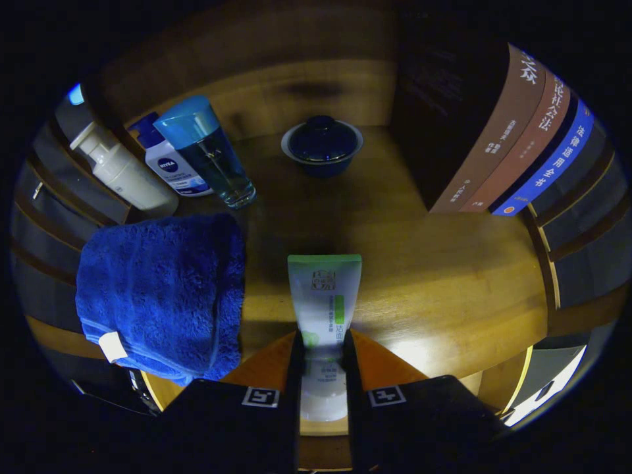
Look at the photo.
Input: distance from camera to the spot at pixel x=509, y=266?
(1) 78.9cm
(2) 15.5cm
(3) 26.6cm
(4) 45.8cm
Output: 2
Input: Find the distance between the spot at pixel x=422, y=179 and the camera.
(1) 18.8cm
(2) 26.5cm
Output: 1
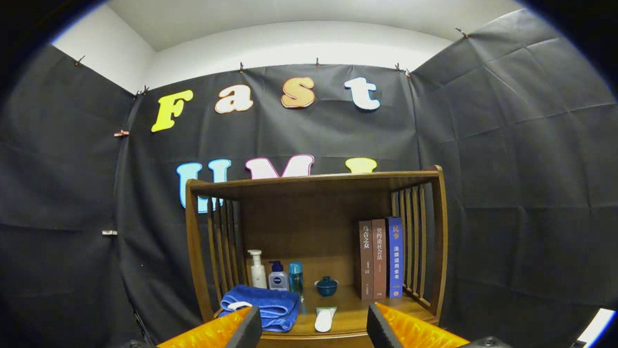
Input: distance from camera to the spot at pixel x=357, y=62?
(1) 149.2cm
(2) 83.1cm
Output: 1
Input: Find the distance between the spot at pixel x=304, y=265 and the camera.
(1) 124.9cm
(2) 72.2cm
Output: 2
